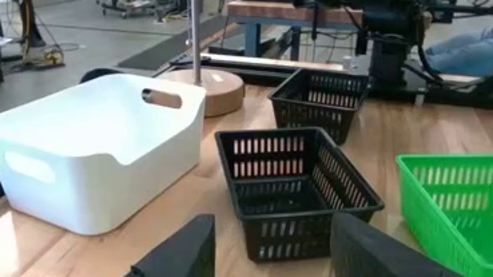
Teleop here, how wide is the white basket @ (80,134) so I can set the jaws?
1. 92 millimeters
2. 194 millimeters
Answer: 2. 194 millimeters
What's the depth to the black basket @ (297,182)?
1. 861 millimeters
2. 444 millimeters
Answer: 2. 444 millimeters
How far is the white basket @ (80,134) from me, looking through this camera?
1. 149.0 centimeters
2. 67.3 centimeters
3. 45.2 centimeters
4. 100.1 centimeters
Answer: 3. 45.2 centimeters
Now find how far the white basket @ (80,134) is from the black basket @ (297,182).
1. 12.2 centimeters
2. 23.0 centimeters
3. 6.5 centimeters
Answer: 2. 23.0 centimeters
